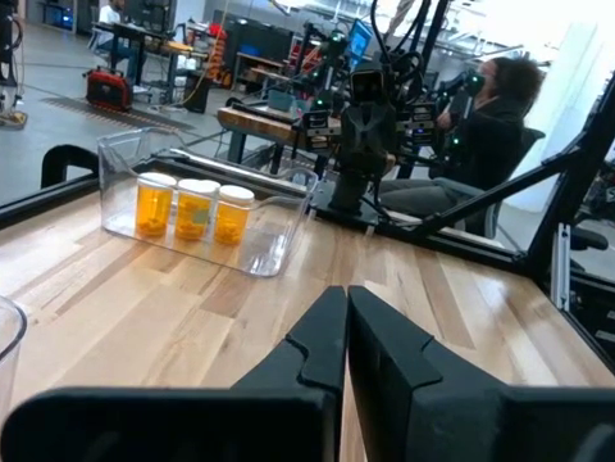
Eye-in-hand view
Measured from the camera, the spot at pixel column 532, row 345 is five hundred twelve millimetres away.
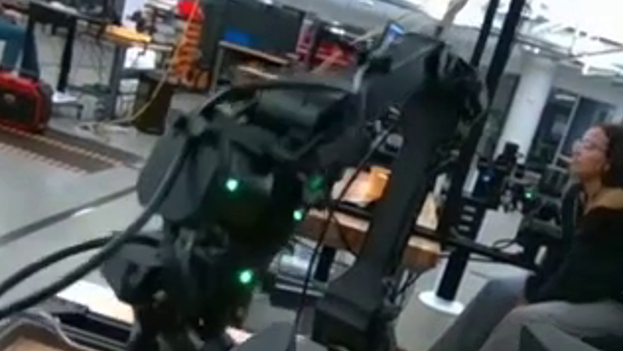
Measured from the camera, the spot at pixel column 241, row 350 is ninety-two millimetres away.
